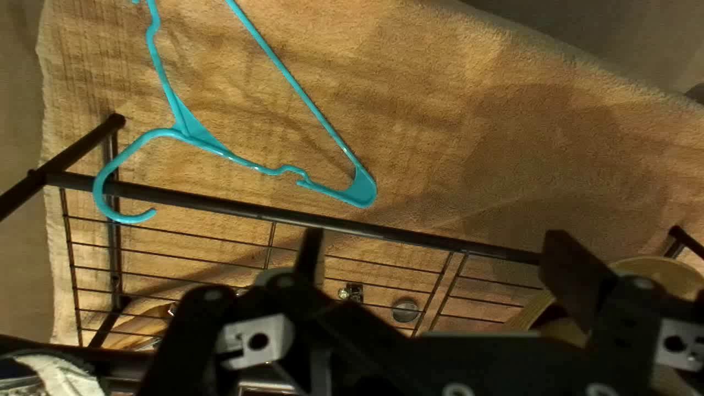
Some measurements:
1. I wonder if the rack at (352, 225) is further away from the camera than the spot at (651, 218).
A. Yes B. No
B
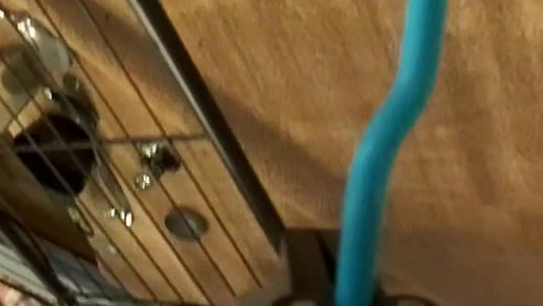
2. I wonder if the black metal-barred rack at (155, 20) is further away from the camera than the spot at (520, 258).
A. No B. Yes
A
